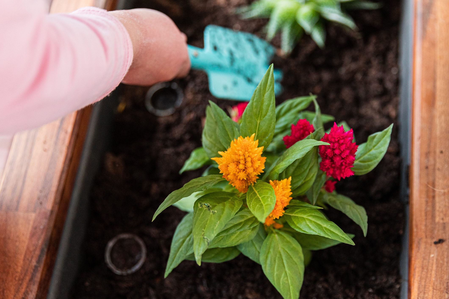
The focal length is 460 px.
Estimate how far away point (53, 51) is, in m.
0.275
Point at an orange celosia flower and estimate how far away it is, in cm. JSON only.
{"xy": [241, 162], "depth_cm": 31.5}
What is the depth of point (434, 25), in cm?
44.8
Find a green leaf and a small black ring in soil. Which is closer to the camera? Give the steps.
Green leaf: pixel (261, 112), depth ≈ 33.8 cm
Small black ring in soil: pixel (135, 256), depth ≈ 46.4 cm
Compare the depths: 33.8 < 46.4
Answer: green leaf
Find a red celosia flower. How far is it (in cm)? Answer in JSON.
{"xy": [338, 152], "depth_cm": 32.3}
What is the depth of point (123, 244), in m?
0.471
